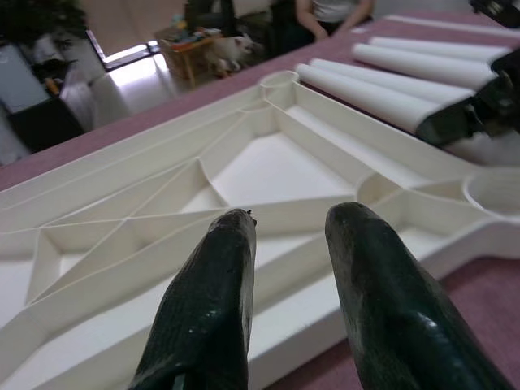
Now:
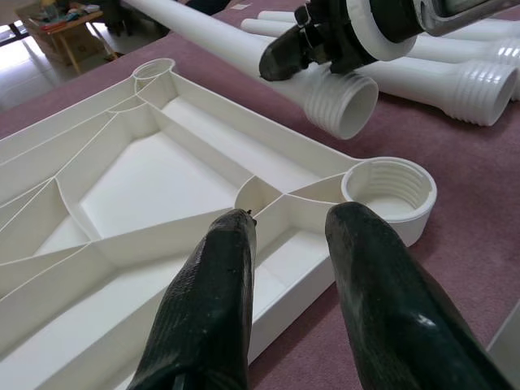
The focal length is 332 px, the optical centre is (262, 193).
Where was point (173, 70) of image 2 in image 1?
[297, 80]
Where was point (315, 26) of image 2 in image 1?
moved
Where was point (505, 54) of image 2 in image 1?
out of view
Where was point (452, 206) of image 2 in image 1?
out of view
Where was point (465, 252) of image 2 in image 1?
out of view
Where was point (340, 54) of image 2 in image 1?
moved
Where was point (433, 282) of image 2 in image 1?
on the gripper
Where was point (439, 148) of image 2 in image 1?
out of view
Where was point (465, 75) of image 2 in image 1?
out of view
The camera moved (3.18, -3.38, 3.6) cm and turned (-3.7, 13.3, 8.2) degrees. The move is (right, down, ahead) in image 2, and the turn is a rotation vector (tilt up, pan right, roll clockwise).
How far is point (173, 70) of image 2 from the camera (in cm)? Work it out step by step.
Same point in image 1: (297, 80)
Lens distortion: small
With the camera's turn undone = (297, 80) rotated by (3.7, -13.3, -8.2) degrees = (201, 56)
Disparity in x = 201 - 173 = 28 px
Pixels from centre = 201 - 262 = -61 px
Depth = (focal length × move right - pixels from centre × move ahead) / disparity = (332 × 3.18 - (-61) × 3.6) / 28 = (1055.76 - (-219.6)) / 28 = 1275.36 / 28 = 45.5 cm
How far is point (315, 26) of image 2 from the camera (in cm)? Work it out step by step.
Same point in image 1: it moved, so can't triangulate
Depth by eye ≈ 23.2 cm
